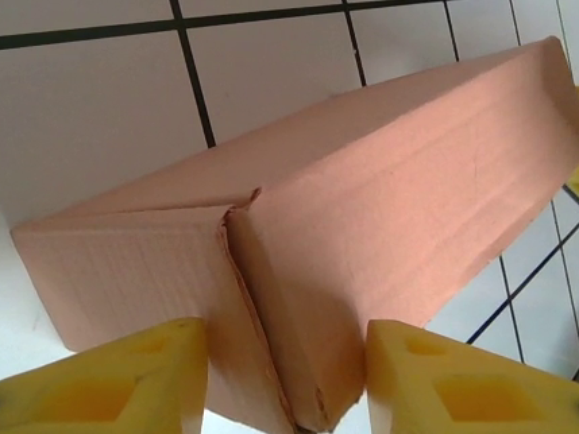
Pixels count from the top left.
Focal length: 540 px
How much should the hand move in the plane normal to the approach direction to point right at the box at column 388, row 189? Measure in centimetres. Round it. right 2; up 2
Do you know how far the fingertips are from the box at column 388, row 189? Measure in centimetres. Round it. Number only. 3
